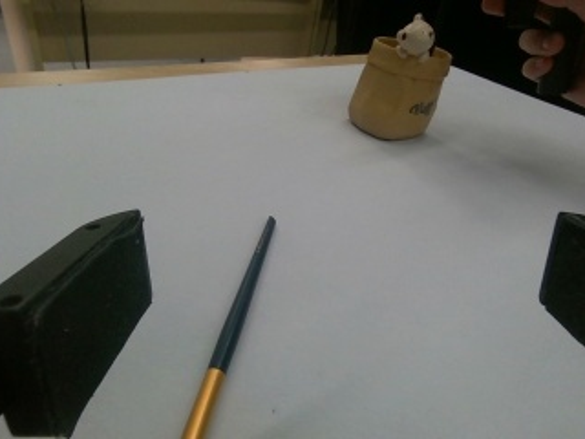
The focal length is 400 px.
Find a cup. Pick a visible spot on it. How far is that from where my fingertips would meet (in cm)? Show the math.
Where the fingertips would meet: pixel (338, 226), depth ≈ 11.2 cm
Cup: pixel (395, 96), depth ≈ 34.8 cm
Forward = object depth - fingertip depth = 34.8 - 11.2 = 23.6 cm
Right of the fingertips ≈ 7.1 cm
Down from the fingertips ≈ -11.0 cm
Total distance = √(forward² + right² + down²) = √(23.6² + 7.1² + (-11.0)²) = 27.0 cm
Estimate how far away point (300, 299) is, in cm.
19.3
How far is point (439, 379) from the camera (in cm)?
17.0
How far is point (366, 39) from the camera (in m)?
1.505
